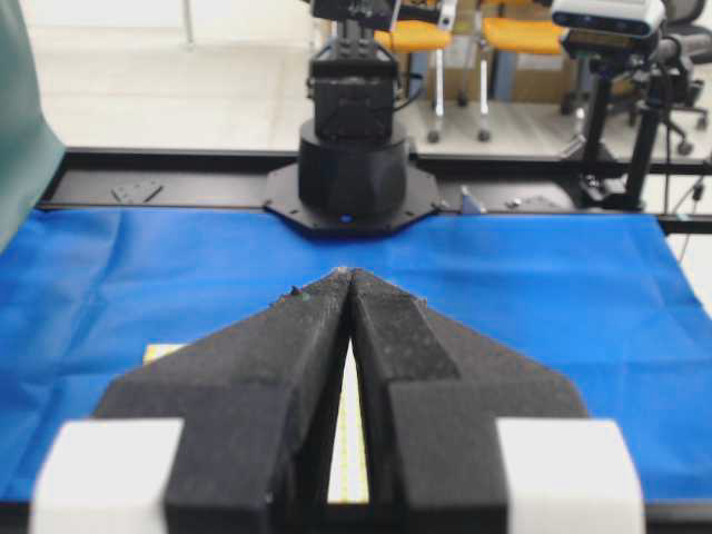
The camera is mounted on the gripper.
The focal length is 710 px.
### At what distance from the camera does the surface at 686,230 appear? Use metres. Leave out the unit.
0.801

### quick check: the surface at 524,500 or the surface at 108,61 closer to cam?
surface at 524,500

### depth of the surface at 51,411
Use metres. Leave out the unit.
0.521

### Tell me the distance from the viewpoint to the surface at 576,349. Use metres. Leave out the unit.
0.589

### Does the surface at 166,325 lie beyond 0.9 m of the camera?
no

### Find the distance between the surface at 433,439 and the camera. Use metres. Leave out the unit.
0.071

